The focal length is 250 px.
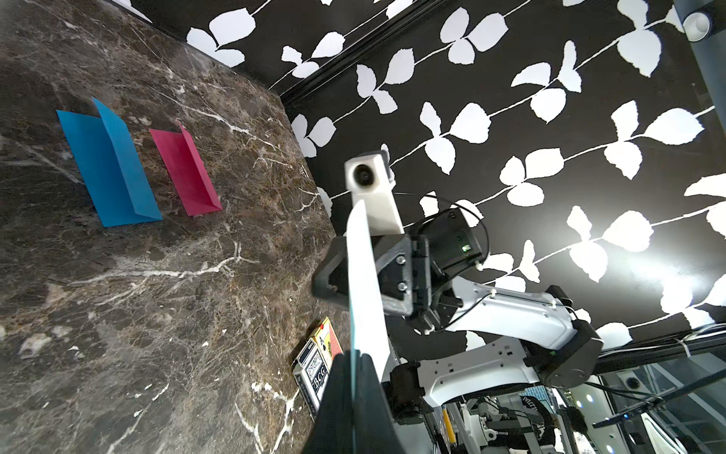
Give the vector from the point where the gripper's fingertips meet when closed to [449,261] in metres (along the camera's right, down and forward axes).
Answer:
(0.104, -0.007, 0.191)

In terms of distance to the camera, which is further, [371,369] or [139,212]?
[139,212]

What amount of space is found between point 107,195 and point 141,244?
0.187 feet

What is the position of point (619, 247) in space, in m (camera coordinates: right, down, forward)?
(0.680, 0.066, 0.657)

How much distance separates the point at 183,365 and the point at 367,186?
26.3 cm

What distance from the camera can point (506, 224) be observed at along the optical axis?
0.724 metres

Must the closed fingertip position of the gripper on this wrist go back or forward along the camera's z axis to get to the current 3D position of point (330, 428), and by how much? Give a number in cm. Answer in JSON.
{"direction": "back", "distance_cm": 3.3}

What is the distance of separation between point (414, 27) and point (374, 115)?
243mm

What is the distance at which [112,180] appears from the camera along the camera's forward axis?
0.890 feet

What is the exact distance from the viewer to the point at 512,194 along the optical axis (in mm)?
709

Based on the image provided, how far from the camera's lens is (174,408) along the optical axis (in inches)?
9.80

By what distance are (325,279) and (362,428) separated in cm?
14.2

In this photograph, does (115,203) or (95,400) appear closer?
(95,400)

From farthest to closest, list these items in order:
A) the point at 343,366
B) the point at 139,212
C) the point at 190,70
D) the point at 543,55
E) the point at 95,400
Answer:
the point at 543,55 → the point at 190,70 → the point at 139,212 → the point at 95,400 → the point at 343,366

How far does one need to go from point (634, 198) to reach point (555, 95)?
0.307 meters

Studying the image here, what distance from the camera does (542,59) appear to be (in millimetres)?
647

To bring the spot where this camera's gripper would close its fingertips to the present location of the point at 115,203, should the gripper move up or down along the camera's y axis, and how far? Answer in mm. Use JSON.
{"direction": "up", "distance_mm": 67}

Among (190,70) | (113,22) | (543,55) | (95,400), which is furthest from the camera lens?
(543,55)

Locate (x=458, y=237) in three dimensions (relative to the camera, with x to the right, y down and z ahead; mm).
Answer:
(108, 17, 271)

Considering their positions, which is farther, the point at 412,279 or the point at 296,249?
the point at 296,249

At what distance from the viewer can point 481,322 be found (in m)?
0.343

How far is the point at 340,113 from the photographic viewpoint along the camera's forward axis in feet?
2.647

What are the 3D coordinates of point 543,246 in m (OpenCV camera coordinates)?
(0.519, 0.069, 0.706)

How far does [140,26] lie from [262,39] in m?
0.250

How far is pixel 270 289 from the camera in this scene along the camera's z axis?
1.423 feet

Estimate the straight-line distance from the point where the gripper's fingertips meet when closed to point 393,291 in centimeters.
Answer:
11.0

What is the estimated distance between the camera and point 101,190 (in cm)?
26.0
